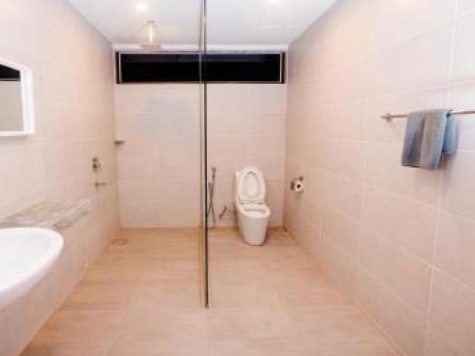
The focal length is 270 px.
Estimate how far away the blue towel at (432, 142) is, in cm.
124.5
